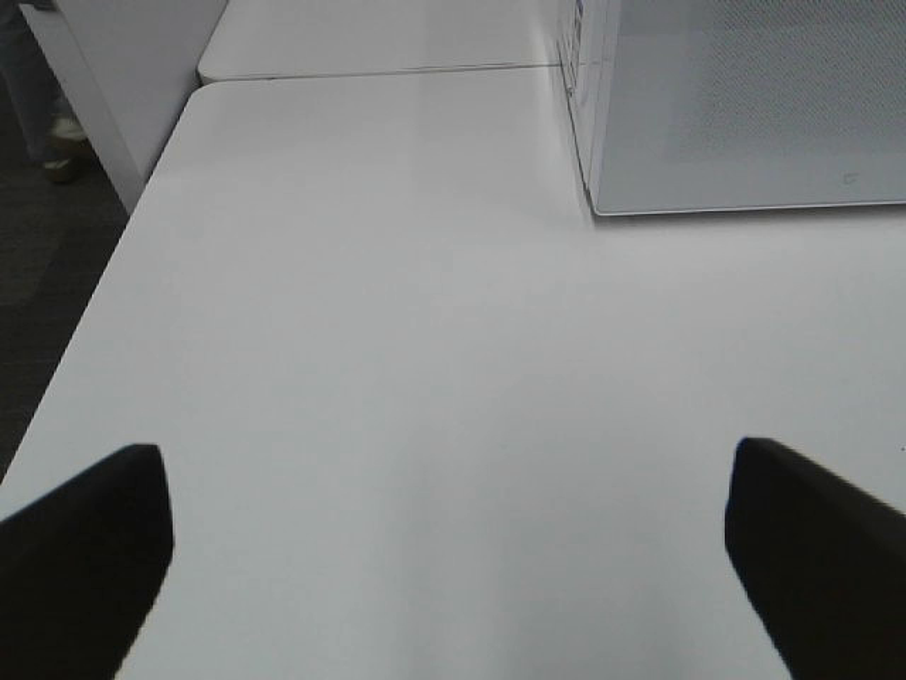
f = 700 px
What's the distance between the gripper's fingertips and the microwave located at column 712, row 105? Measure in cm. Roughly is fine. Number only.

38

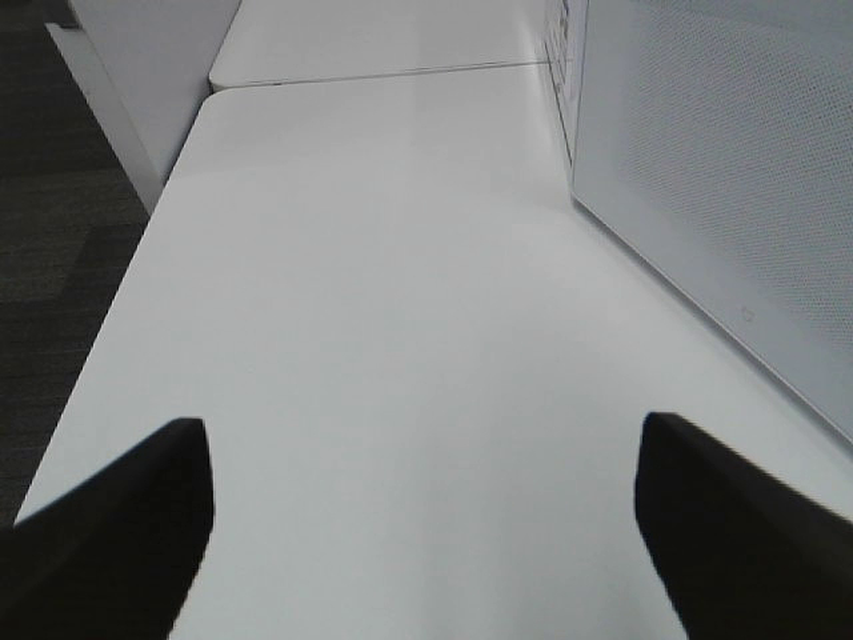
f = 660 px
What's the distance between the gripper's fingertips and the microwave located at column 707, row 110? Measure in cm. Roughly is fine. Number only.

31

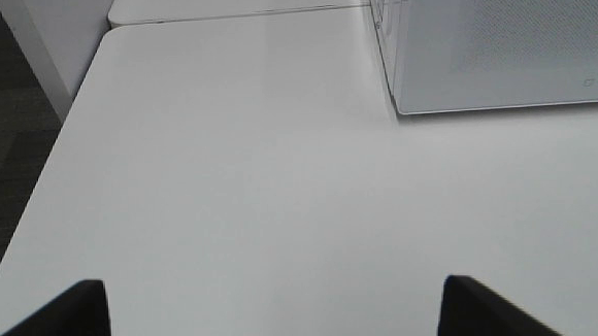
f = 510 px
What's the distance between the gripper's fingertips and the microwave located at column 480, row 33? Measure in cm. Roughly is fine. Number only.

38

